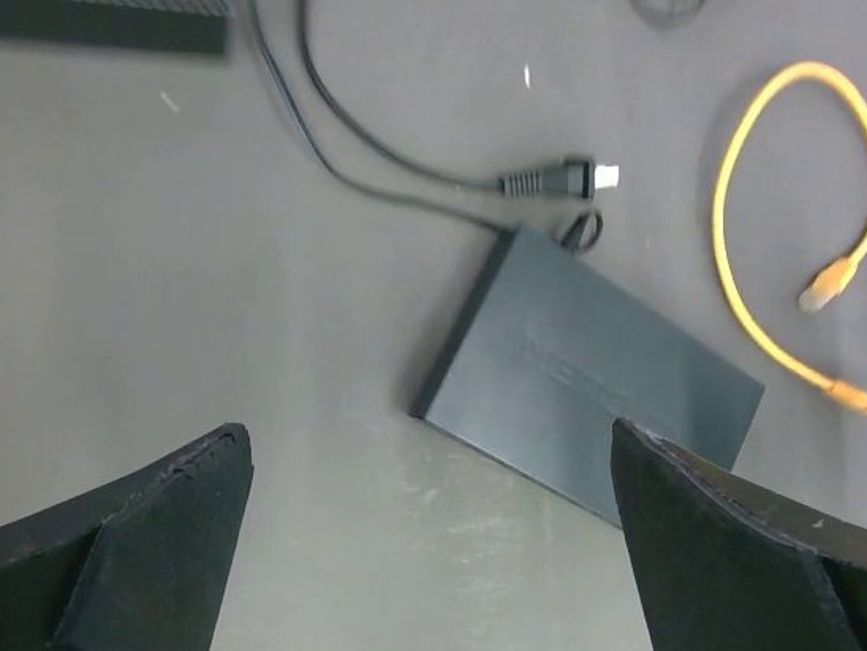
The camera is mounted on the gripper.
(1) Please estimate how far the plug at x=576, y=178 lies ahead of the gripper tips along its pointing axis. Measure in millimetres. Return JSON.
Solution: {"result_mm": 171}
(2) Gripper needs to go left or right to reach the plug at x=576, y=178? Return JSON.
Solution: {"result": "right"}
